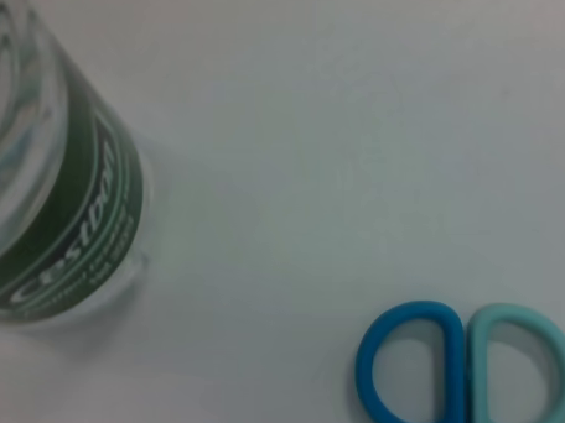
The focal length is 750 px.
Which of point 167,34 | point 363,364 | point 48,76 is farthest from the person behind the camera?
point 167,34

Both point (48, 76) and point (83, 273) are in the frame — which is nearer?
point (48, 76)

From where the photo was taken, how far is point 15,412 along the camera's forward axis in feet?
0.63

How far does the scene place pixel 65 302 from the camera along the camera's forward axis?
6.22 inches

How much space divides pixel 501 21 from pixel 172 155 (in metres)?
0.10

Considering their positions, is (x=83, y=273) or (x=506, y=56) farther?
(x=506, y=56)

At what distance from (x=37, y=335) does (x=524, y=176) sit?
13.3cm

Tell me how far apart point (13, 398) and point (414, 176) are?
118 millimetres

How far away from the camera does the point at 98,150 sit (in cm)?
13.9

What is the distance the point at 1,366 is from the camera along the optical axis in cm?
19.4

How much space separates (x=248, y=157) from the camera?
0.20 meters

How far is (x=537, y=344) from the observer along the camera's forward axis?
0.618ft

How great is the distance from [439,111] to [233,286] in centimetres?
7.2

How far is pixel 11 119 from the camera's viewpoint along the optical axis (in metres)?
0.10

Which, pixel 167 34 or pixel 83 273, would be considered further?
pixel 167 34

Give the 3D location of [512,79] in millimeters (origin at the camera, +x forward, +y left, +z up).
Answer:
(203, -61, 35)

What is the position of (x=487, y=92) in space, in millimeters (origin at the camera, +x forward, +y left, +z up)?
(203, -54, 32)

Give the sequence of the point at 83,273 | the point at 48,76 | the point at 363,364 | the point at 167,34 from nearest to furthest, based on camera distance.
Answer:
the point at 48,76 < the point at 83,273 < the point at 363,364 < the point at 167,34

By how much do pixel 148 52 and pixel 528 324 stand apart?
0.12 m

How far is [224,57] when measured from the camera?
0.683 ft

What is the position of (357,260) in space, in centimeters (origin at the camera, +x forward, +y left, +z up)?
(19.5, -1.9, -1.3)

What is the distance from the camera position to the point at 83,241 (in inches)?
5.62
